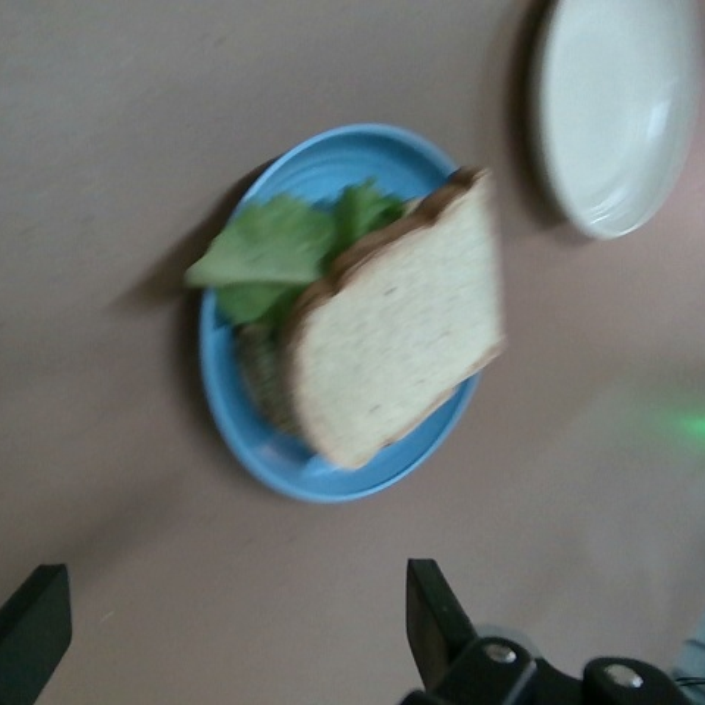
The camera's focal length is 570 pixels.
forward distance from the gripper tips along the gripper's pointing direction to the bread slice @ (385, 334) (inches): 4.6
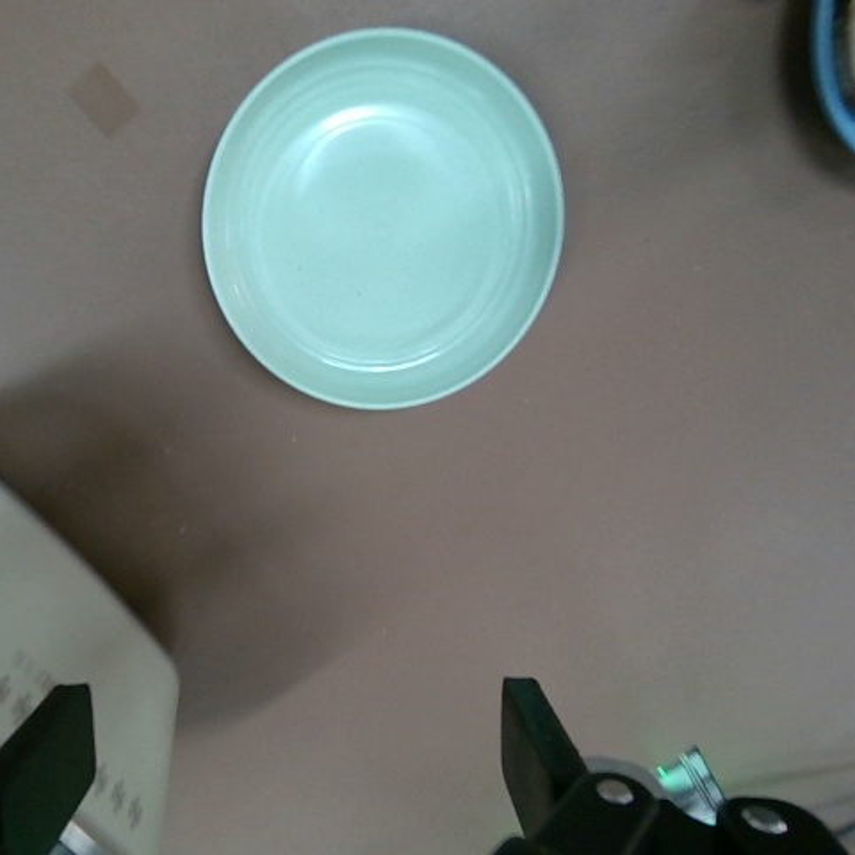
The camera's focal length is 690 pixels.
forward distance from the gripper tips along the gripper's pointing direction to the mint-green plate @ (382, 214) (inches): 9.5
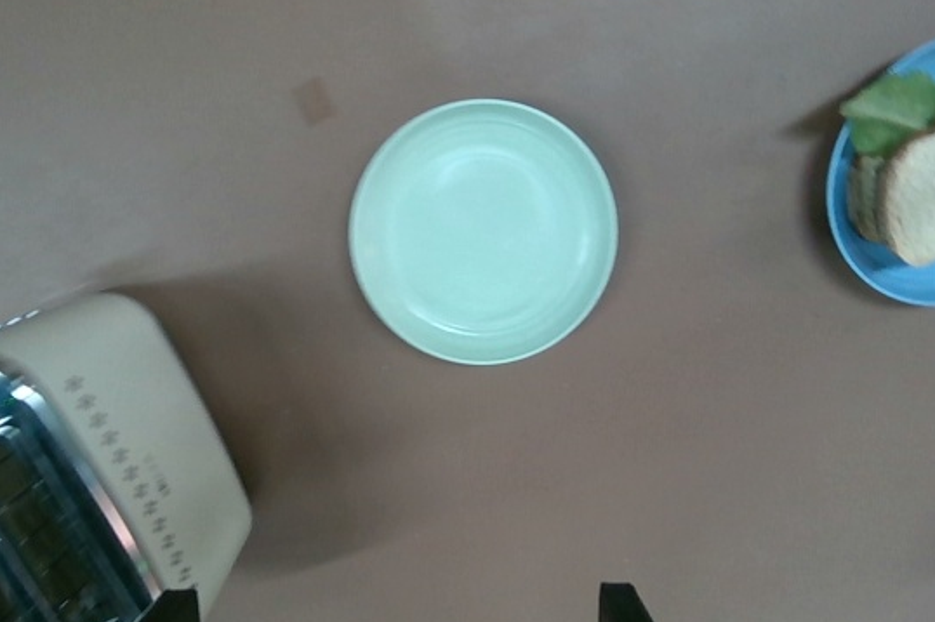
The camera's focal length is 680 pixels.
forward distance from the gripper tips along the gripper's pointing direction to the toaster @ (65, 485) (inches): 8.8
